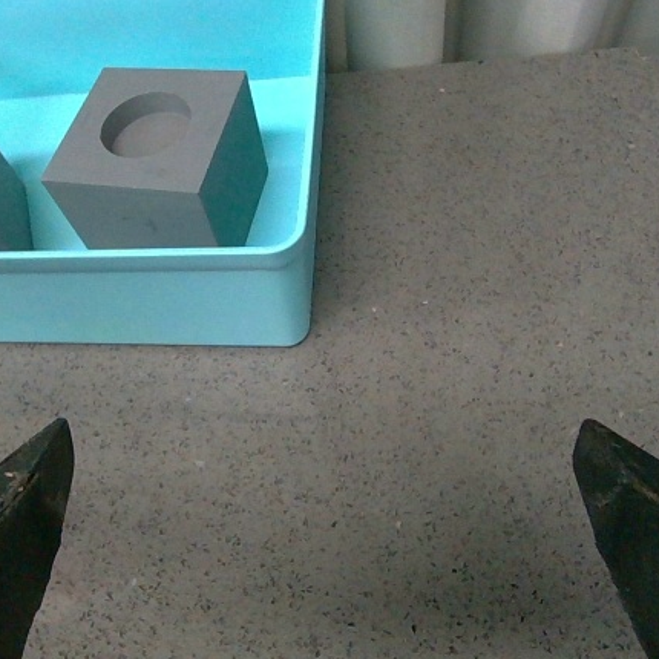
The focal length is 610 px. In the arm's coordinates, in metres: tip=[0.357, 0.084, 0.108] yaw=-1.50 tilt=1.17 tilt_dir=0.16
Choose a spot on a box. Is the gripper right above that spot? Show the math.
Box: pixel (17, 42)
Where the gripper would land: (371, 621)
Offset right in the picture ≈ -0.214 m
Offset up in the picture ≈ 0.370 m
Picture right, in the arm's axes = (cos(yaw), sin(yaw)) = (cos(-1.50), sin(-1.50)) = (0.071, -0.997)
Picture up, in the arm's axes = (-sin(yaw), cos(yaw)) = (0.997, 0.071)
Move = offset right * picture right + offset up * picture up = -0.214 * (0.071, -0.997) + 0.370 * (0.997, 0.071) = (0.354, 0.240) m
Target = tip + move = (0.357, 0.084) + (0.354, 0.240) = (0.711, 0.324) m
Distance to move = sqrt(0.354^2 + 0.240^2) = 0.428 m
Lined up (within 0.02 m)? 0.428 >= 0.02, so no
